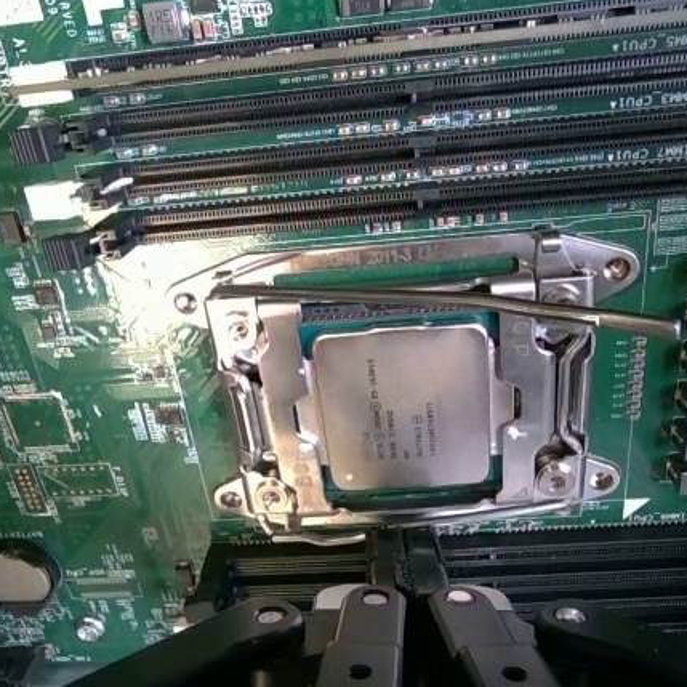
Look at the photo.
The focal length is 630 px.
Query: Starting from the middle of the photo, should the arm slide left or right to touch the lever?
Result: Right
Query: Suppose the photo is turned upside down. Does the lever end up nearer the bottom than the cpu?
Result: Yes
